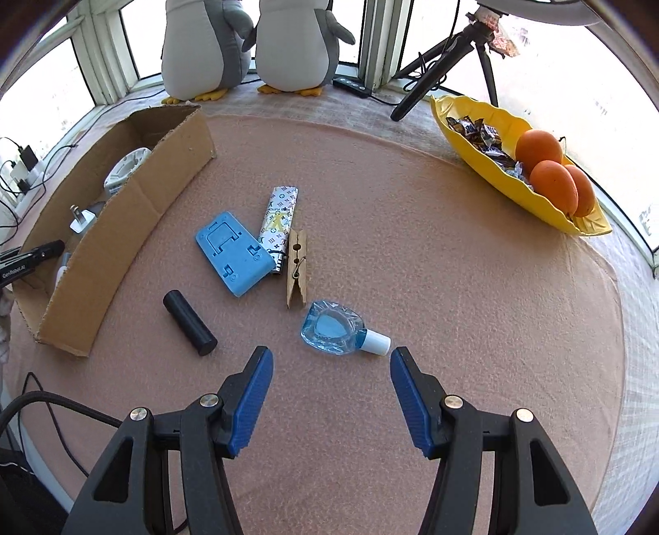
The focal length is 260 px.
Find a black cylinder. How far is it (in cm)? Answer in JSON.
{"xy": [190, 323], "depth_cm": 15.1}
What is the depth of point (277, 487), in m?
0.124
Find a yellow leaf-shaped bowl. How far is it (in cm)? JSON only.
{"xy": [474, 128], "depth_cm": 23.6}
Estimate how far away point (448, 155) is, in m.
0.256
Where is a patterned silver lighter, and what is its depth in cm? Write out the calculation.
Position in the image: (278, 222)
Endpoints: (261, 226), (290, 231)
Span in pixels = √((290 - 261)² + (231 - 226)²) = 29 px
Real span ≈ 2.3 cm
Distance = focal length · real span / span in pixels = 260 · 2.3 / 29 = 20.6 cm
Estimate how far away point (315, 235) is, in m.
0.197
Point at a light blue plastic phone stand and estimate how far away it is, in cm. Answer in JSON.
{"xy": [233, 253], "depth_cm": 17.3}
